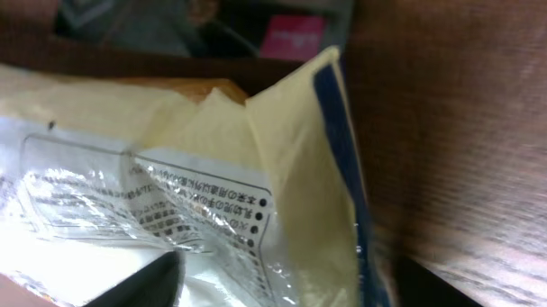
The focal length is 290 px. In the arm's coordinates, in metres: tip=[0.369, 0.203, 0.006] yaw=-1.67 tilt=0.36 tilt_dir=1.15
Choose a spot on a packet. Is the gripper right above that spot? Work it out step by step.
Packet: at (147, 174)
Going straight down, the gripper lands at: (299, 243)
Gap right in the image ≈ -0.034 m
Gap up in the image ≈ 0.035 m
Image right, in the arm's axes = (cos(yaw), sin(yaw)) = (cos(-1.67), sin(-1.67)) = (-0.099, -0.995)
Image up, in the arm's axes = (-sin(yaw), cos(yaw)) = (0.995, -0.099)
Move = gap right × image right + gap up × image up = -0.034 × (-0.099, -0.995) + 0.035 × (0.995, -0.099) = (0.038, 0.030) m
New position = tip + move = (0.369, 0.203) + (0.038, 0.030) = (0.407, 0.233) m
Length of the move = √(0.038² + 0.030²) = 0.048 m
Lined up (within 0.02 m)? 0.048 ≥ 0.02, so no
